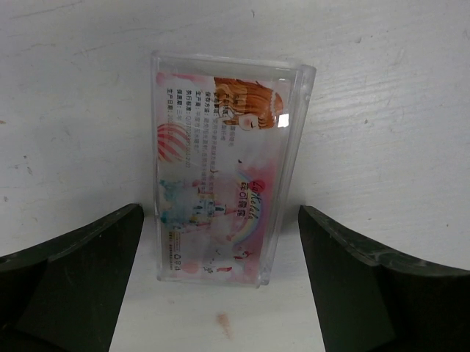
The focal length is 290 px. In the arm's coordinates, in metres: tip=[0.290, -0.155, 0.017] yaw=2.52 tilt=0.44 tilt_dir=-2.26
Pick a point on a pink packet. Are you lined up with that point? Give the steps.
Pink packet: pixel (220, 169)
Where the gripper would land: (219, 211)
Error right in the image: about 0.001 m
Error up in the image: about 0.029 m
Image right, in the arm's axes = (cos(yaw), sin(yaw)) = (cos(2.52), sin(2.52)) = (-0.813, 0.582)
Image up, in the arm's axes = (-sin(yaw), cos(yaw)) = (-0.582, -0.813)
Move = error right * image right + error up * image up = 0.001 * (-0.813, 0.582) + 0.029 * (-0.582, -0.813) = (-0.018, -0.023) m
Goal = tip + move = (0.290, -0.155) + (-0.018, -0.023) = (0.272, -0.178) m
Distance to move = sqrt((-0.018)^2 + (-0.023)^2) = 0.029 m
Lined up (within 0.02 m)? 0.029 >= 0.02, so no
